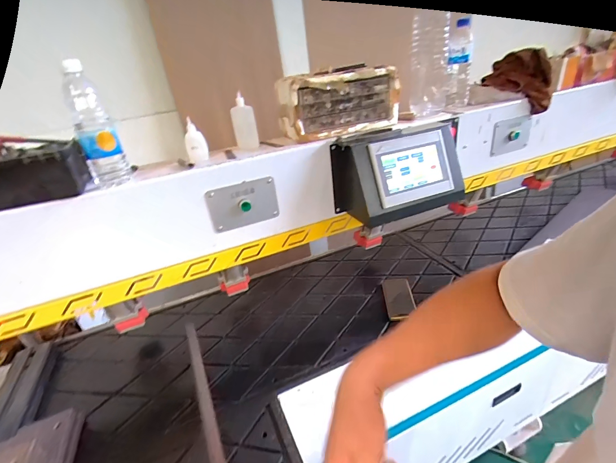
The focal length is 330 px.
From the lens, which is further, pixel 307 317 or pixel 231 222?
pixel 307 317

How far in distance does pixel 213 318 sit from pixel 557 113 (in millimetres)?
1234

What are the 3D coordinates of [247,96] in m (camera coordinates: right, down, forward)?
(-0.377, -0.844, 2.039)

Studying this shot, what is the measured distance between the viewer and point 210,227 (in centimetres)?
71.8

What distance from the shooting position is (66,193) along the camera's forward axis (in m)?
0.592

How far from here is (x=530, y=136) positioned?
1.007 metres

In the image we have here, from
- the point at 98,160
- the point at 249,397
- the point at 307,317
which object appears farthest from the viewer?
the point at 307,317

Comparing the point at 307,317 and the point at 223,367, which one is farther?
the point at 307,317

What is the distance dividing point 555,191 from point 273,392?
4.824 ft

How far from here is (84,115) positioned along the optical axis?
0.570 m

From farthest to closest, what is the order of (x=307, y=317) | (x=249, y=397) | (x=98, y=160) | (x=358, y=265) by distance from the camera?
(x=358, y=265)
(x=307, y=317)
(x=249, y=397)
(x=98, y=160)

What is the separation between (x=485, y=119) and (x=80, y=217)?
1.031 m

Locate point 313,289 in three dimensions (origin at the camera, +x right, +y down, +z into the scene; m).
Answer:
(0.017, 0.180, 1.012)

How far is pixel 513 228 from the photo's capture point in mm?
1176

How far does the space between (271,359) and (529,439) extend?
115.3 cm

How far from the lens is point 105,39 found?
1.380m

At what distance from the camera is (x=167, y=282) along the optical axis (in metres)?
0.726

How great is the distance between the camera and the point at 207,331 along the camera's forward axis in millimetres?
915

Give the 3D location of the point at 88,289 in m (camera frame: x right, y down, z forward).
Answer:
(-0.459, 0.122, 0.680)

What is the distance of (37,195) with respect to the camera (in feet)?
1.893

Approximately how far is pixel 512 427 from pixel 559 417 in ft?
1.351

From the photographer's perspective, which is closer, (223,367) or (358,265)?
(223,367)

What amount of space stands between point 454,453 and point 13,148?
1.363 m
